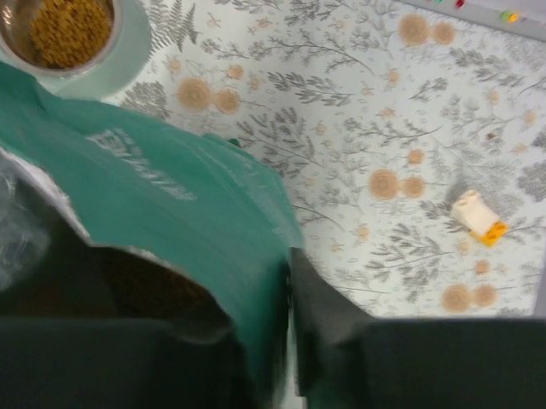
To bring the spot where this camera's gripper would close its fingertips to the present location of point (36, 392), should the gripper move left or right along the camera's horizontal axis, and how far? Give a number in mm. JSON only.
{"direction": "left", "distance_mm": 22}

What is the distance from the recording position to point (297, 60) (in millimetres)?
463

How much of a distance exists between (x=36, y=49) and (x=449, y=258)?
561 mm

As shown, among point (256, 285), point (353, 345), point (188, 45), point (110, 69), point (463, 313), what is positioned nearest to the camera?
point (353, 345)

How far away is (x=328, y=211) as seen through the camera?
470mm

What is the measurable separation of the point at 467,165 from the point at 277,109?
0.261 m

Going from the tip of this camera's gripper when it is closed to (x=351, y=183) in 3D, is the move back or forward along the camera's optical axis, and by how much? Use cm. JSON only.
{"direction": "forward", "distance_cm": 32.2}

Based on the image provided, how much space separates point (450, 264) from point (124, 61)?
1.556 ft

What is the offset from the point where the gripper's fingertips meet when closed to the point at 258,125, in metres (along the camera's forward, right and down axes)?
(0.312, -0.020, -0.118)

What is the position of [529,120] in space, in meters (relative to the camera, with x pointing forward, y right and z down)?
(0.485, 0.345, -0.113)

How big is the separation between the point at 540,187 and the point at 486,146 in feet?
0.314

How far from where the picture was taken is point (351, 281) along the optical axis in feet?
1.554

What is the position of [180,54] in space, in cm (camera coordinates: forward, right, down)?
(45.3, -11.3, -18.4)

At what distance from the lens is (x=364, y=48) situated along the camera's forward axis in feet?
1.537

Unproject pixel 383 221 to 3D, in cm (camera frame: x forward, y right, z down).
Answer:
(47.5, 14.3, 2.2)

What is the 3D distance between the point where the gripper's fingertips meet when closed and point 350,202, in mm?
337

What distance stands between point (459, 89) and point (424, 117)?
0.200ft

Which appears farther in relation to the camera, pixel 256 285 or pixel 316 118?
pixel 316 118

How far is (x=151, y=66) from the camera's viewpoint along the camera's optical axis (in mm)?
451

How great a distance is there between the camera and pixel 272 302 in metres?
0.106

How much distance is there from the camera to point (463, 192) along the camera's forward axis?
481 millimetres

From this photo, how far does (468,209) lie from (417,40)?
0.743 ft

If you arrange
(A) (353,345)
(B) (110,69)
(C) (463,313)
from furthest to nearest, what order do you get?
(C) (463,313), (B) (110,69), (A) (353,345)

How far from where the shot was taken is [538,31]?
491mm

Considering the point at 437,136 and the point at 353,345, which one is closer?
the point at 353,345

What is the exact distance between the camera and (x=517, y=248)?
1.600ft
